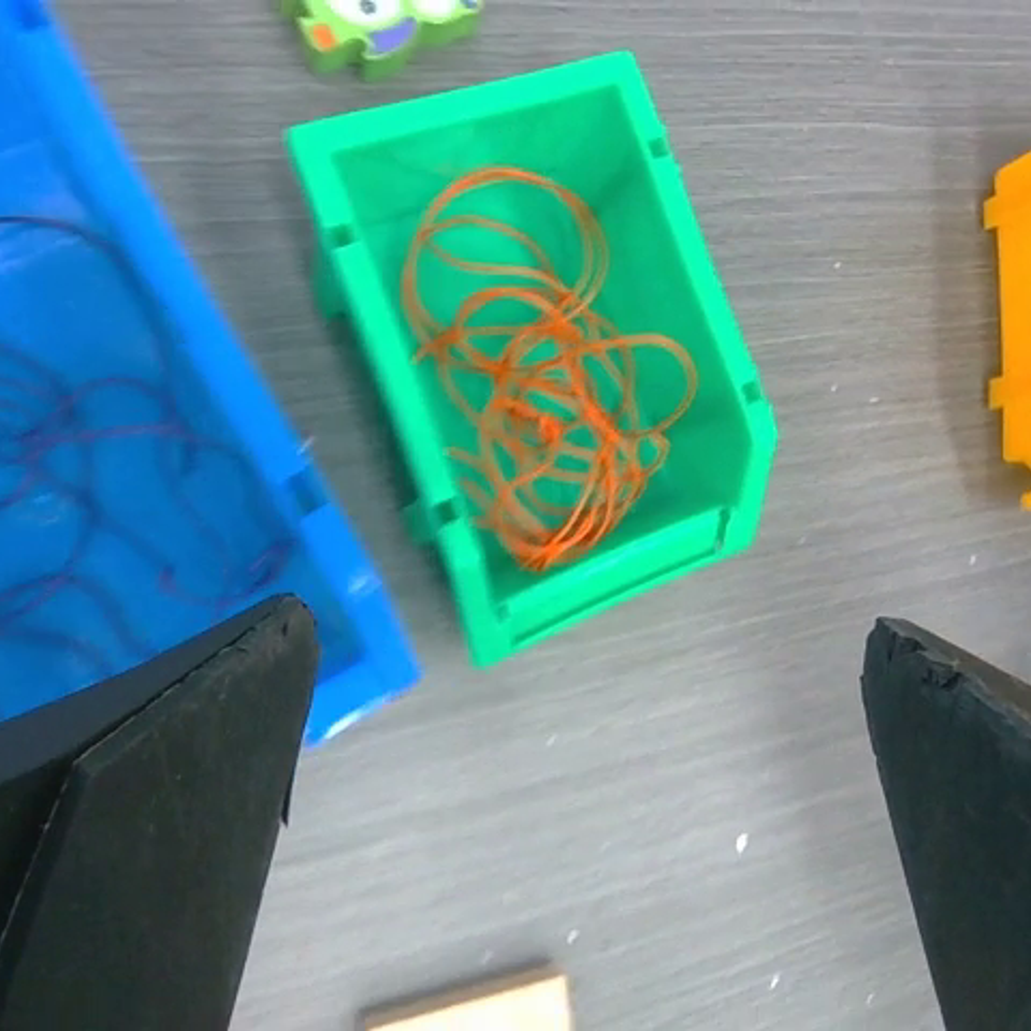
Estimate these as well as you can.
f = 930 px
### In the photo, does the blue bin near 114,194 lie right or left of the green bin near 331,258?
left

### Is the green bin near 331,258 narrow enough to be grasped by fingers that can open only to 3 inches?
no

